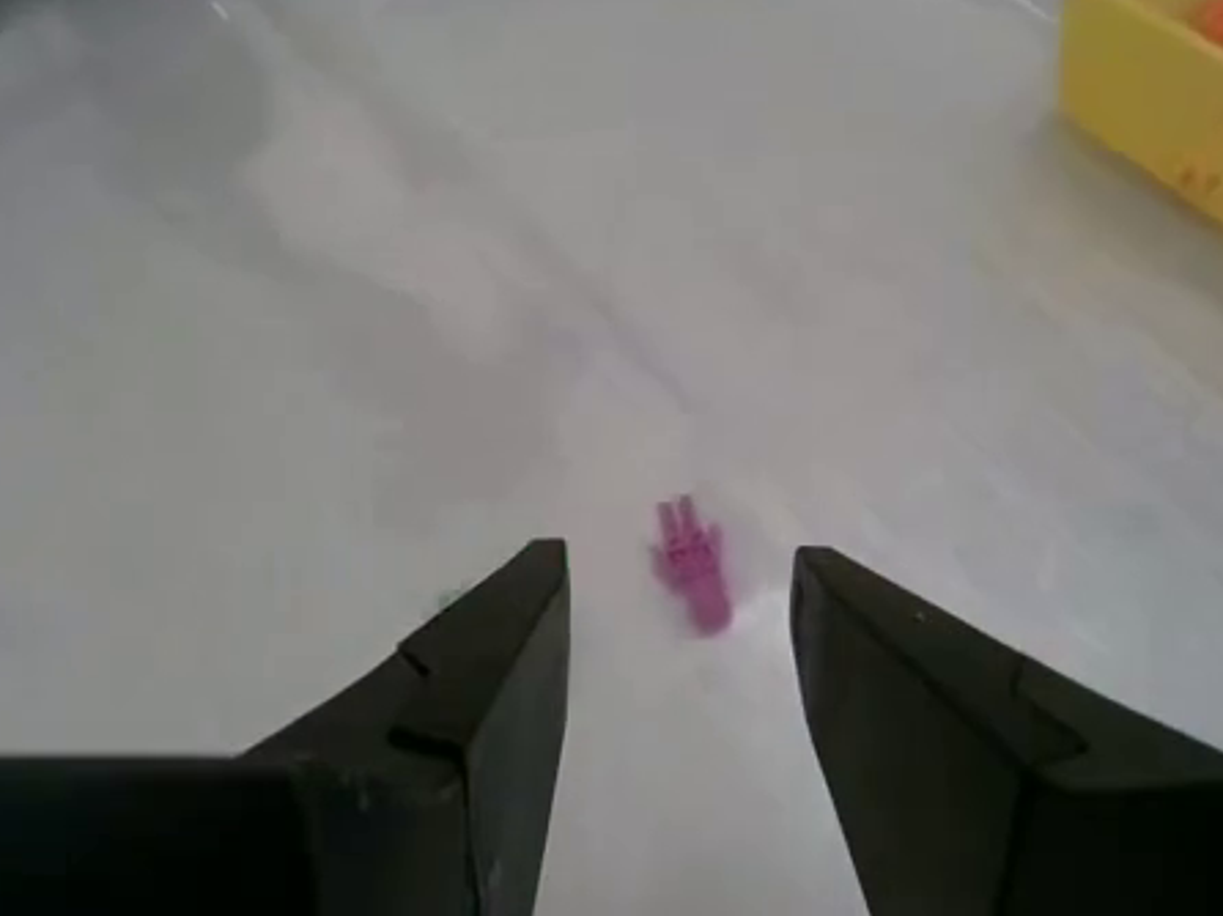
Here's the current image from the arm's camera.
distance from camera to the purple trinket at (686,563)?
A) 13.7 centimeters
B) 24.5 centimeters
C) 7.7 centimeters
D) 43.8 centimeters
B
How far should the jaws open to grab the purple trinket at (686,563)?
1.9 centimeters
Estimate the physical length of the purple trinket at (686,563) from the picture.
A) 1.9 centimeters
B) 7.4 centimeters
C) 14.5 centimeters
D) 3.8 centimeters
D
